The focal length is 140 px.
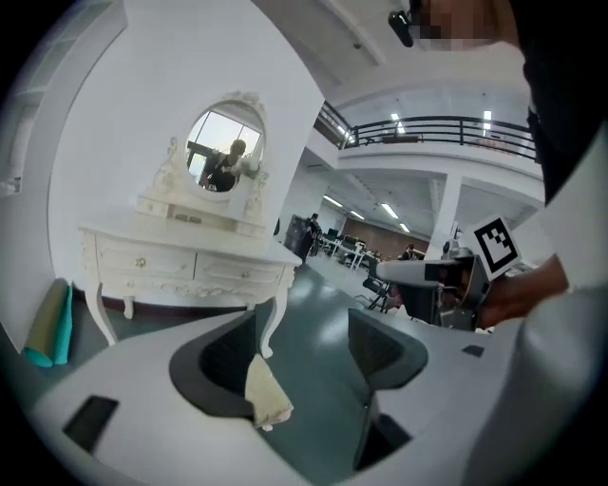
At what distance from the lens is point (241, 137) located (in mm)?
725

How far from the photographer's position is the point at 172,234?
435mm

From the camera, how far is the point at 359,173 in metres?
2.818

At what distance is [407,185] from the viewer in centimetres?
278.7

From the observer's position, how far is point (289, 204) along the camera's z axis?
4115 millimetres

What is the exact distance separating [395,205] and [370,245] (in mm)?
2427

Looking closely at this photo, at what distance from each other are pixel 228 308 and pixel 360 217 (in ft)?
20.688

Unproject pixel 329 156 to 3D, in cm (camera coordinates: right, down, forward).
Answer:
(59.0, -192.5, 285.9)

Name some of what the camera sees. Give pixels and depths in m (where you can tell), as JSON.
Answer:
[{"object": "stool", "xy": [265, 394]}, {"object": "table", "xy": [180, 262], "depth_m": 0.437}]

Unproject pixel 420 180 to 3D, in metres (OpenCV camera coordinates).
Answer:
(2.409, -1.278, 2.314)

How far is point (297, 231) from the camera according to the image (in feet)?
14.210

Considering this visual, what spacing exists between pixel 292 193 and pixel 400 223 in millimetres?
4559

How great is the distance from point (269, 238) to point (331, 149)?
114.03 inches

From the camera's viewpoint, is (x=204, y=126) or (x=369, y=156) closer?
(x=204, y=126)

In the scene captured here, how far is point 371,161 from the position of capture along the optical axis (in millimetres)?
2362

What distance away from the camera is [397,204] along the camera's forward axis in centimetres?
413.2

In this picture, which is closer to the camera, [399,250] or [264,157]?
[264,157]

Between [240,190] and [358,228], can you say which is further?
[358,228]
